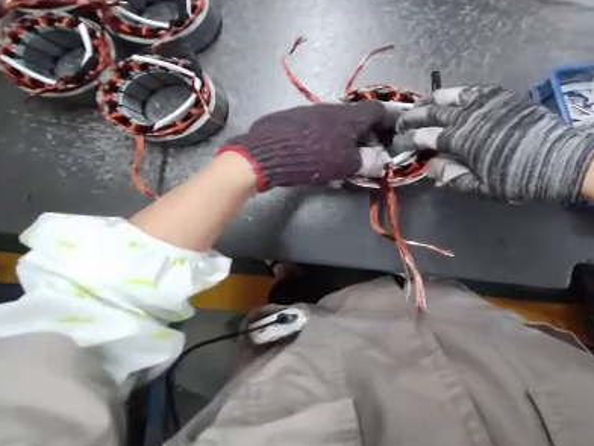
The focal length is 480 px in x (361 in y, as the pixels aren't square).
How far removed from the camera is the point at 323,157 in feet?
1.039

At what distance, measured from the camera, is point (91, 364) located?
0.260 meters

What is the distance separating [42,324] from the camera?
0.260 metres

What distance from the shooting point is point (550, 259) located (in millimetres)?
542

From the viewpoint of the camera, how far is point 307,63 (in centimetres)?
54.1

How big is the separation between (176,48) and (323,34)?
0.180 meters

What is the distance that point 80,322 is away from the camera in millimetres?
262

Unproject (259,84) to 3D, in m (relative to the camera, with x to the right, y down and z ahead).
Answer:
(-0.044, -0.216, 0.551)

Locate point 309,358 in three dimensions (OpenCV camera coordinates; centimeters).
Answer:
(1.1, 12.5, 36.1)

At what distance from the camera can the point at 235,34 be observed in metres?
0.549

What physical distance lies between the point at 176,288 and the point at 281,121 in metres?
0.152

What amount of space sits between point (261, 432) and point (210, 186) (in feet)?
0.560

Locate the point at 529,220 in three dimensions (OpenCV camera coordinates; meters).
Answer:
(0.266, -0.004, 0.528)

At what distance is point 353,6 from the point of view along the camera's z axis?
52.7 centimetres

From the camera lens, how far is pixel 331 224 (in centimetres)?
58.2
